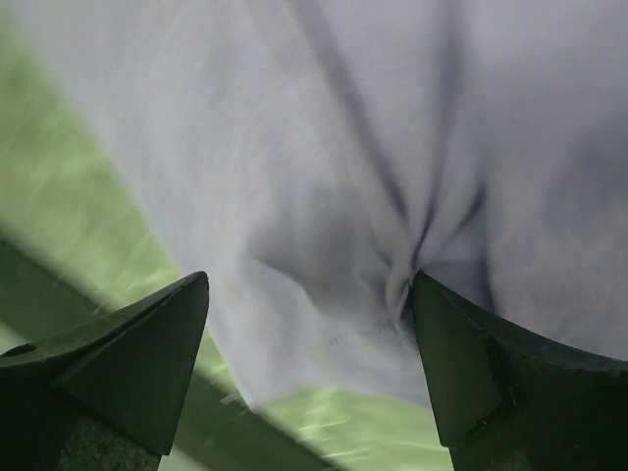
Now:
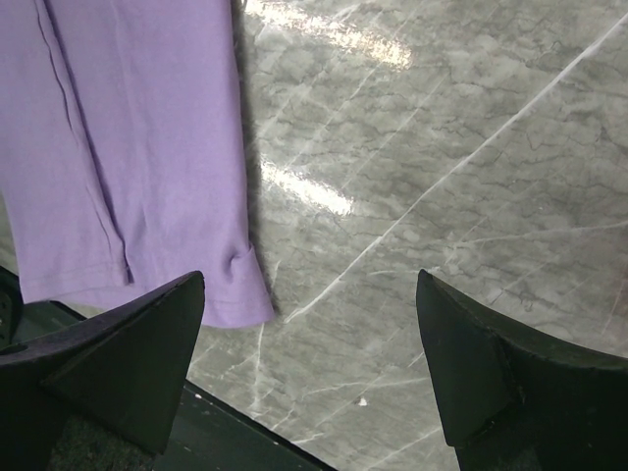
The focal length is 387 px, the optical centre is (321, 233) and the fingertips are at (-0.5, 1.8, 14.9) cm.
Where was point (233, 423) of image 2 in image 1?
[265, 437]
